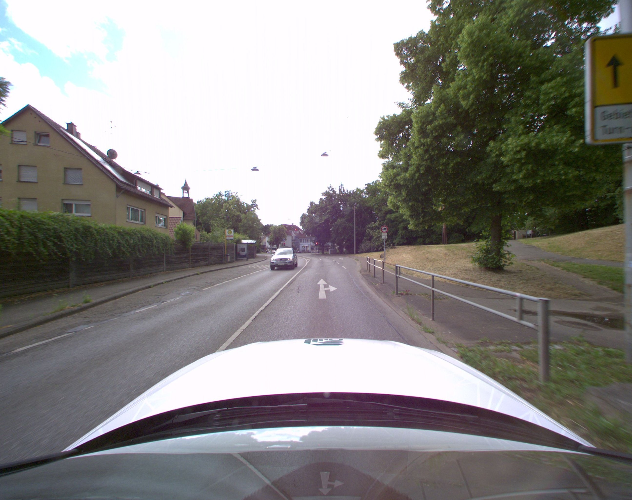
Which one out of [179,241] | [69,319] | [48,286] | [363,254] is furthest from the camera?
[363,254]

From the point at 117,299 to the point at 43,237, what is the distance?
3.06 meters

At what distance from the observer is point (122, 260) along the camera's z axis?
438 inches

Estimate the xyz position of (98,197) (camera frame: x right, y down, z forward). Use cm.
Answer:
(-1816, -409, 1936)

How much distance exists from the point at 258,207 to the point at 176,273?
3888 cm

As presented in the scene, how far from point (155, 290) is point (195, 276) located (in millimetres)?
4544

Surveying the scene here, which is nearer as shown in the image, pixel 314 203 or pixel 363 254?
pixel 363 254

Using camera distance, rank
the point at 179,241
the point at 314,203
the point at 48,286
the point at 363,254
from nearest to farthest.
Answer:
the point at 48,286
the point at 179,241
the point at 363,254
the point at 314,203

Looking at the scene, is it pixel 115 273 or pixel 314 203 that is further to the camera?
pixel 314 203

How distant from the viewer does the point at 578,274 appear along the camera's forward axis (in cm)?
981

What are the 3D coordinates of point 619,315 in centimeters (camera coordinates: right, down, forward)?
(681, 149, 539)

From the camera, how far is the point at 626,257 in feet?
43.3

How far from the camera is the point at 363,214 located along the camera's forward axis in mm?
51935

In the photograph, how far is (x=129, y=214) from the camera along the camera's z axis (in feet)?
71.1

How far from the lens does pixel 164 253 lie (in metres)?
14.6

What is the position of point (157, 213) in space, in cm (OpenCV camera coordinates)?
(-1831, -390, 2654)

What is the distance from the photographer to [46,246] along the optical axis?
7.44 m

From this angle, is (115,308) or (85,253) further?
(85,253)

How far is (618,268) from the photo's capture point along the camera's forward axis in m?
10.4

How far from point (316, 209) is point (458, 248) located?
44448 mm

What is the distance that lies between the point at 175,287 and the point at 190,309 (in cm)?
417

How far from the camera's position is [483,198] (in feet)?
32.8

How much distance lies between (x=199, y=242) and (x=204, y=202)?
6199 centimetres
